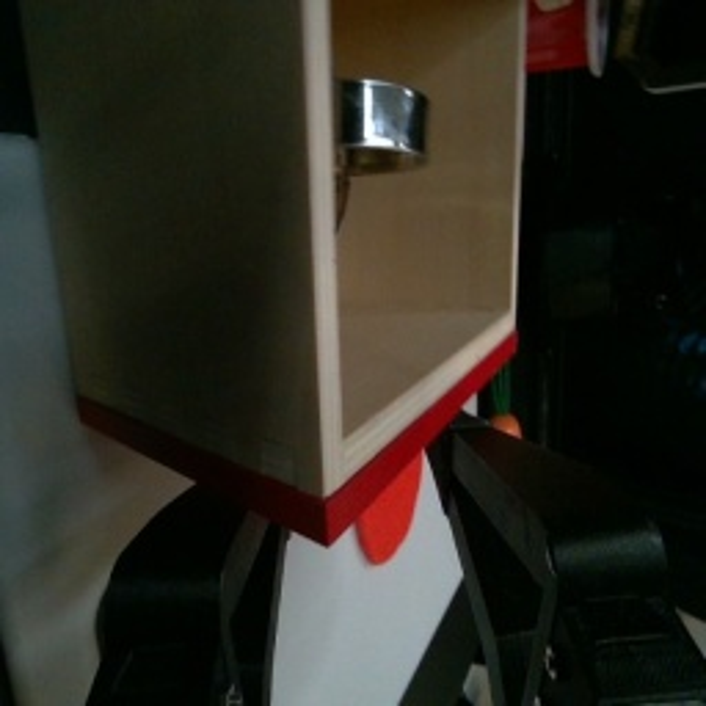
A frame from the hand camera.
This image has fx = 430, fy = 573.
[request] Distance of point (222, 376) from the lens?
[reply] 7.7 cm
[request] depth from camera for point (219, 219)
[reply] 7.1 cm
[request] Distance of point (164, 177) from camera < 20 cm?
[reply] yes
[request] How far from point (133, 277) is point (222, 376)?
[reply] 2.8 cm
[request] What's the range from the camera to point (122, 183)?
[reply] 8.5 cm
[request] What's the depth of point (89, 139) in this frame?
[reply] 8.9 cm
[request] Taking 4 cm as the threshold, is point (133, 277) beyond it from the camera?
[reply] yes
